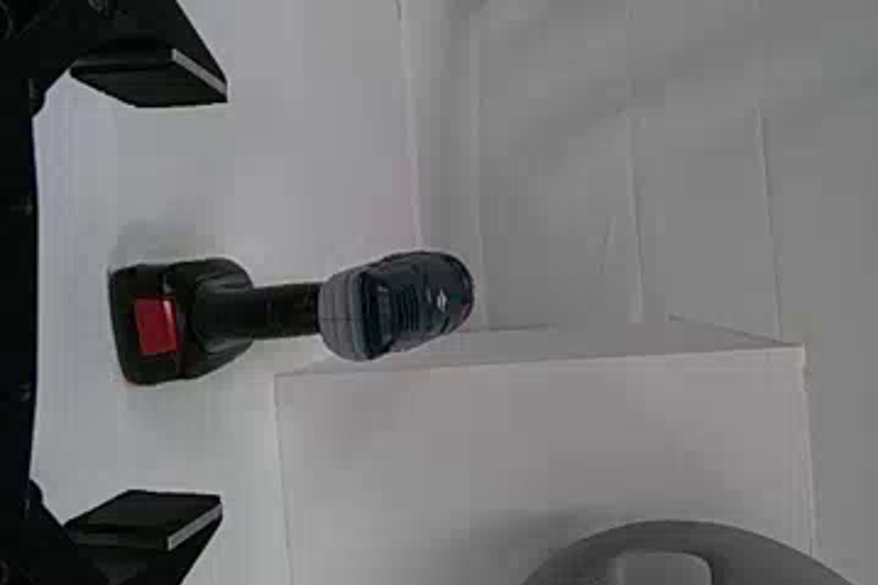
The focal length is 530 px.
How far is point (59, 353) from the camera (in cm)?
24.0
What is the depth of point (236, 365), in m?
0.378
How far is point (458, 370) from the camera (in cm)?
40.8
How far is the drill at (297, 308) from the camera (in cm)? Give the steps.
Actual size: about 18.7 cm
Edges: (114, 327), (472, 291)
Apparent size = sqrt((472 - 114)^2 + (327 - 291)^2) = 360 px
Distance = focal length * actual size / apparent size = 530 * 18.7 / 360 = 27.5 cm
